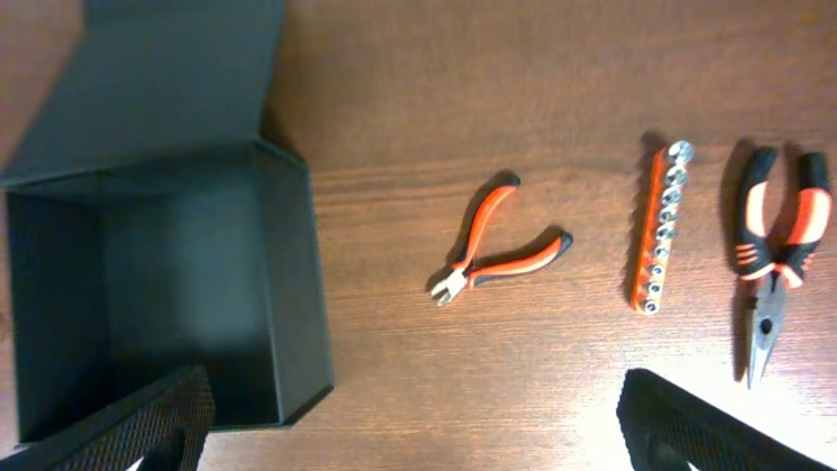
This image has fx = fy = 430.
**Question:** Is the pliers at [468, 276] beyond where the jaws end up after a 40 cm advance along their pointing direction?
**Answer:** nope

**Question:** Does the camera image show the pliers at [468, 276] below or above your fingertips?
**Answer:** above

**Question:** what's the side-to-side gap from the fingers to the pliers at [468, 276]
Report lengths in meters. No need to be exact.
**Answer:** right 0.04

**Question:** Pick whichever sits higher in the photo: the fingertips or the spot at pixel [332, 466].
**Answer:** the fingertips

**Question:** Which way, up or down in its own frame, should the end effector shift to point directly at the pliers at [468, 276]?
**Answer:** down

